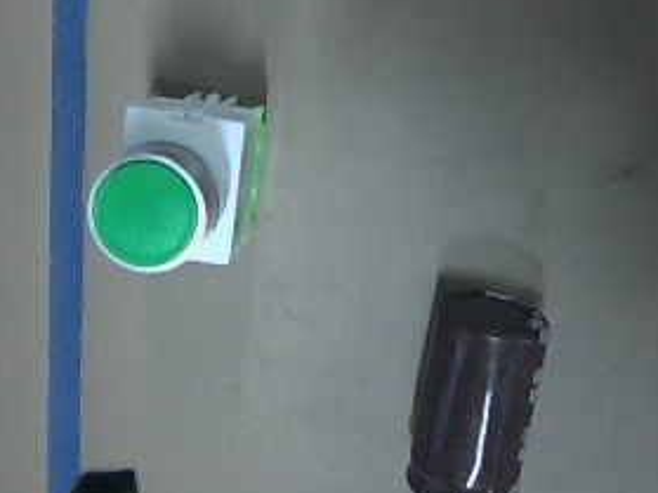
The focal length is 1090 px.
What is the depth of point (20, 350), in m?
0.310
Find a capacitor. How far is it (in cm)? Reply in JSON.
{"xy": [484, 340], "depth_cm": 27.4}
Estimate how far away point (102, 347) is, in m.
0.309
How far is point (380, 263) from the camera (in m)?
0.299
